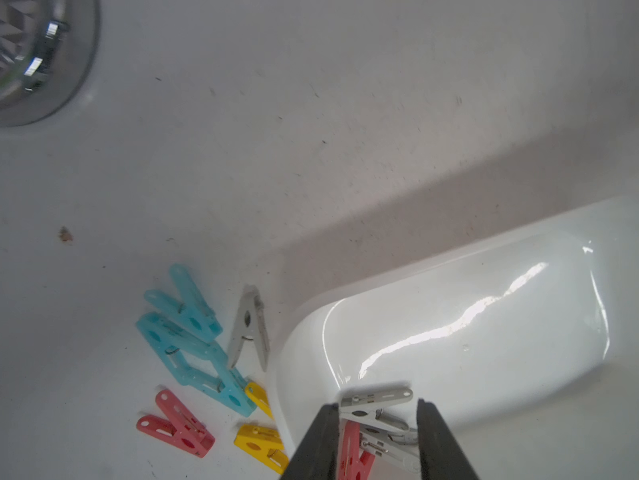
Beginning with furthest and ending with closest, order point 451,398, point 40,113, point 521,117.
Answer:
point 40,113
point 451,398
point 521,117

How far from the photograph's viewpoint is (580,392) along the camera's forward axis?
0.17m

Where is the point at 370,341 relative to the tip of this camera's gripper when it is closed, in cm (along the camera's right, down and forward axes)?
(2.7, 2.0, 11.1)

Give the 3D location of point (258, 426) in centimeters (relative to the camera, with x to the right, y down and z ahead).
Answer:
(-4.9, 14.4, 22.5)

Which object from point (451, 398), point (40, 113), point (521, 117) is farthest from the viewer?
point (40, 113)

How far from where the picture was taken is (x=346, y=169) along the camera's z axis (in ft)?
0.64

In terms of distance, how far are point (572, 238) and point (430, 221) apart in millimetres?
106

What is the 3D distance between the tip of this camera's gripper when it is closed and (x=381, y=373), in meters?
0.13

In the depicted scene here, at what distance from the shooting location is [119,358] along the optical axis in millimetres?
235

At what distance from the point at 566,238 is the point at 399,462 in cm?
20.0

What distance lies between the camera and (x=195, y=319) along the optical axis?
21.6cm

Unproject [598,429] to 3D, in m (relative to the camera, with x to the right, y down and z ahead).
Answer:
(0.195, 0.124, 0.156)

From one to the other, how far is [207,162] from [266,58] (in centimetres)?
8.0

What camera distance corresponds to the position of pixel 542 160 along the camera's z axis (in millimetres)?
174

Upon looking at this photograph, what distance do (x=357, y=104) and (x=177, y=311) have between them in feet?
0.64

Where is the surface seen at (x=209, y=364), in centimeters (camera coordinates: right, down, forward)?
(-8.5, 9.2, 22.3)

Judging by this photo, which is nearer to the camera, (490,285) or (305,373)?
(490,285)

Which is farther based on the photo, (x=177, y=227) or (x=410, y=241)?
(x=177, y=227)

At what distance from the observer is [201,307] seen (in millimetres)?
216

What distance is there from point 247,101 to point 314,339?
0.17m

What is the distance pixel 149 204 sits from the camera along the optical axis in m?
0.22

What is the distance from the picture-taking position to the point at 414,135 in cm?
18.6

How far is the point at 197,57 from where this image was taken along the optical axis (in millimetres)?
206

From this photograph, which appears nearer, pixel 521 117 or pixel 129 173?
pixel 521 117

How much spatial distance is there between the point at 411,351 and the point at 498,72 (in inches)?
7.83

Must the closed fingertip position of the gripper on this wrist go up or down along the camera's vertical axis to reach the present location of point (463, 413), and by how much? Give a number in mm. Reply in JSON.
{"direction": "down", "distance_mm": 75}

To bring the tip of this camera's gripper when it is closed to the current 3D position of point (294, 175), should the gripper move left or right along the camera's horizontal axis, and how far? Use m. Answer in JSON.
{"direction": "left", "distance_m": 0.030}
